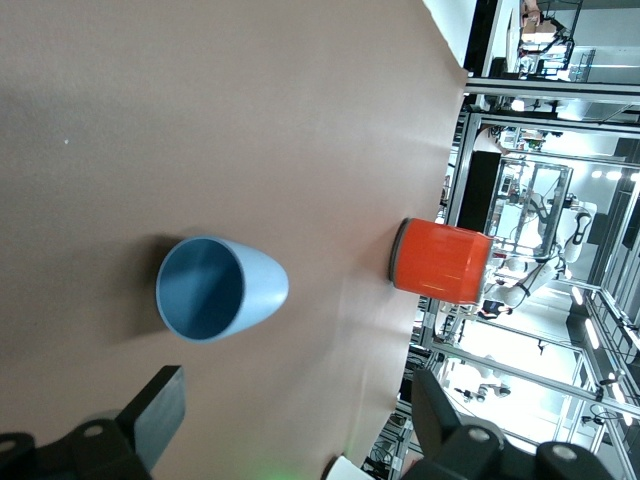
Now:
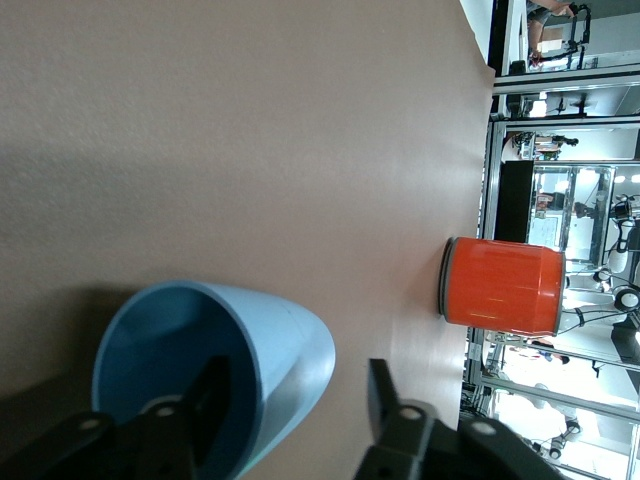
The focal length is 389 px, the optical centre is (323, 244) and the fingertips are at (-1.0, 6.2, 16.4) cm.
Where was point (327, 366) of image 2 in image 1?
[278, 297]
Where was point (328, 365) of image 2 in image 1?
[279, 296]
